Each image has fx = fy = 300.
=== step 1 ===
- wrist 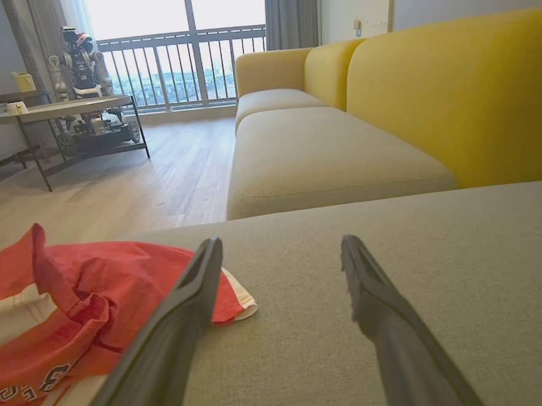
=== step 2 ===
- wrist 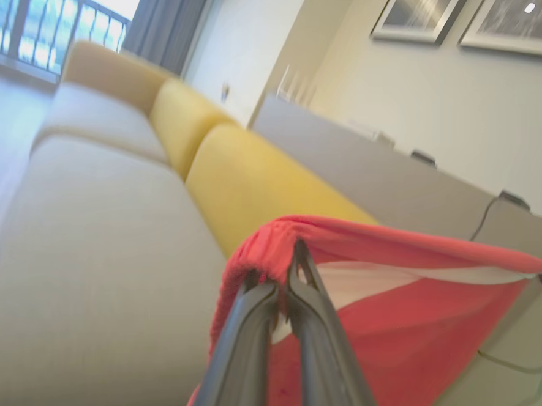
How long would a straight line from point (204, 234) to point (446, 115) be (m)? 1.012
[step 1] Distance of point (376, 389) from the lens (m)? 0.230
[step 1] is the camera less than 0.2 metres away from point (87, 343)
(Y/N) N
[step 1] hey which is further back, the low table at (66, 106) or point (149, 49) point (149, 49)
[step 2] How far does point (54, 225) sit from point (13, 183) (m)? 0.735
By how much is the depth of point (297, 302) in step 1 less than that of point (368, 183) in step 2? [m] 0.700
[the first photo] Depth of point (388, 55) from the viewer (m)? 1.019
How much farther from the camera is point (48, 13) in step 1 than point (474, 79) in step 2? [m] 1.532
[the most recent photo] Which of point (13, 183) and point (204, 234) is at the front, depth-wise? point (204, 234)
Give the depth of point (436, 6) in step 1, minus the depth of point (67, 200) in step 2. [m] 0.408
